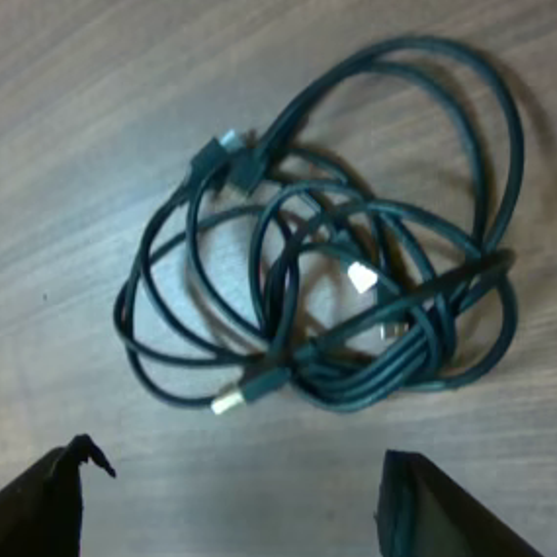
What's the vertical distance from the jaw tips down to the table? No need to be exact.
around 21 cm
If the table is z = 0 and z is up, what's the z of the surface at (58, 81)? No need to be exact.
around 0 cm
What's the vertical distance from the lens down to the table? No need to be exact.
around 29 cm
